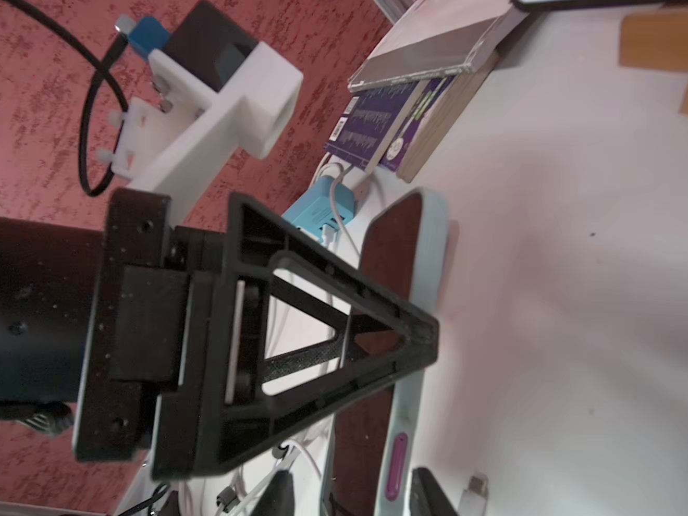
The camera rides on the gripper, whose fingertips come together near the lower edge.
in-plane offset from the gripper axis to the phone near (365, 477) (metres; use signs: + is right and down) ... (0.006, 0.032)
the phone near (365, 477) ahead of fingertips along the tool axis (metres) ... 0.029
